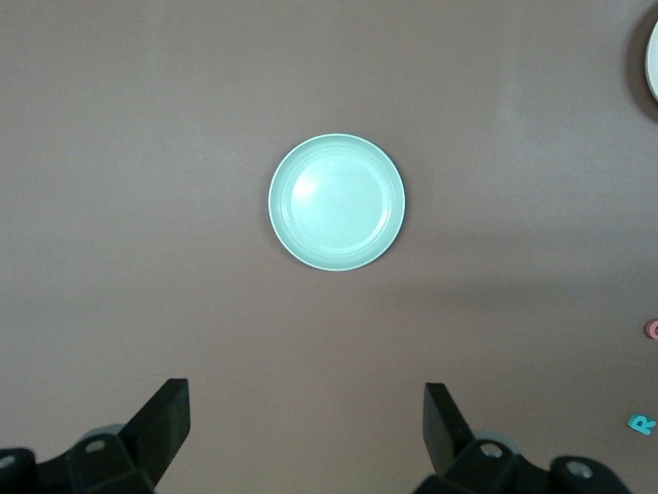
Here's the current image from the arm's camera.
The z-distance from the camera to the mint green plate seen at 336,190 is 23.6 in.
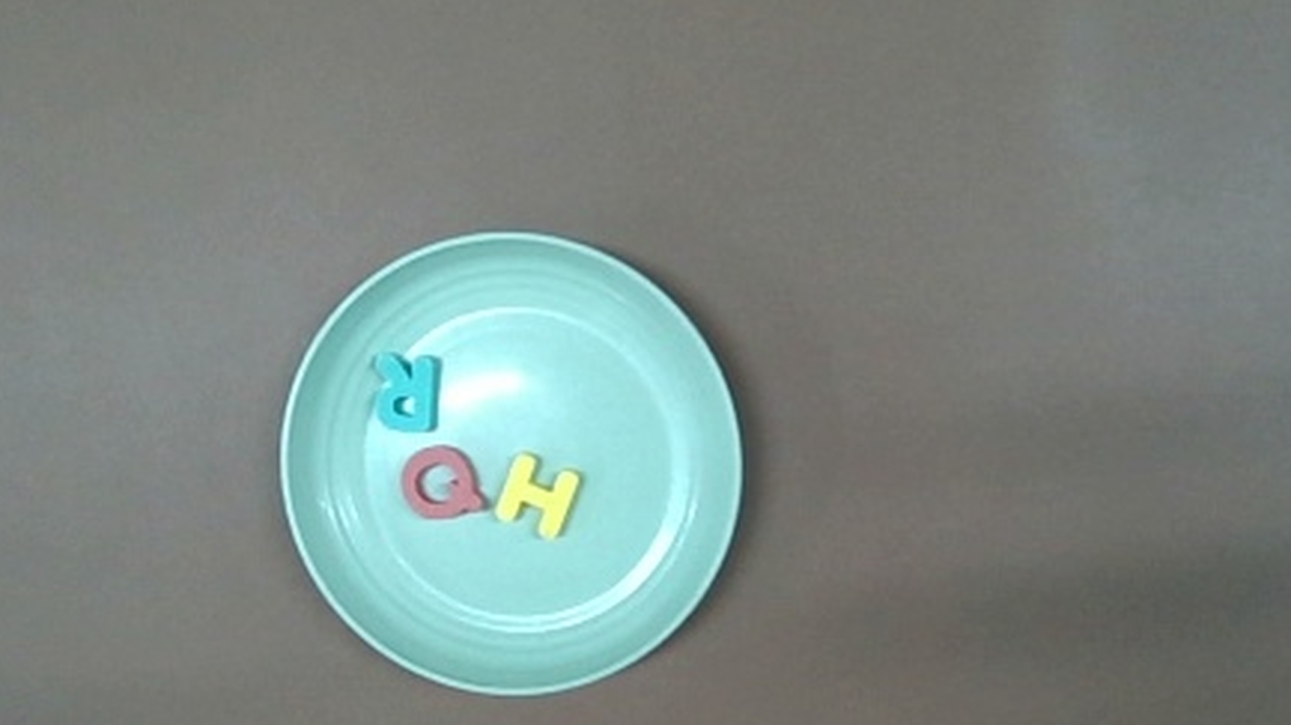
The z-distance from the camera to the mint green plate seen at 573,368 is 20.1 in.
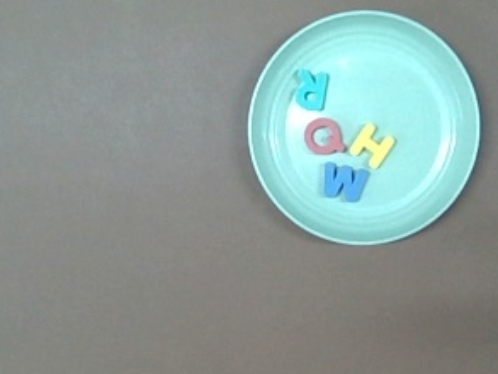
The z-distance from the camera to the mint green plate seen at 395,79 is 22.8 in.
